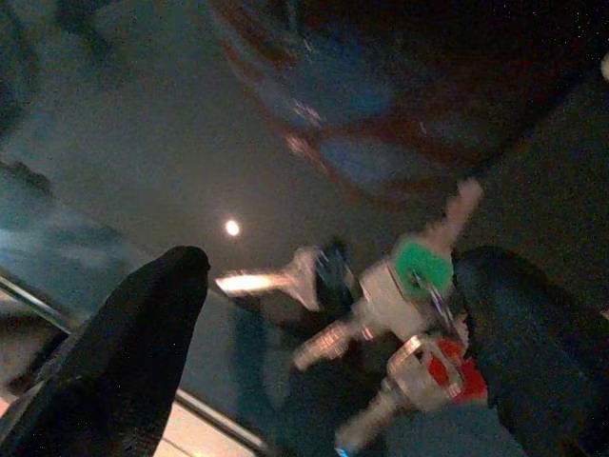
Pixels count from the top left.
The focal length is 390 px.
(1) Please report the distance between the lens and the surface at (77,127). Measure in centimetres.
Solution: 16.9 centimetres
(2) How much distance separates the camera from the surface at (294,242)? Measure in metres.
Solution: 0.147 metres
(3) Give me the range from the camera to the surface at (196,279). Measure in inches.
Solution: 3.7 inches
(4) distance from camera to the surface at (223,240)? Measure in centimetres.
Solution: 15.1 centimetres
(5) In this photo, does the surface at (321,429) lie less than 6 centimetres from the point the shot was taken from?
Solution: no
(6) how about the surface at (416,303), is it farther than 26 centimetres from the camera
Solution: no
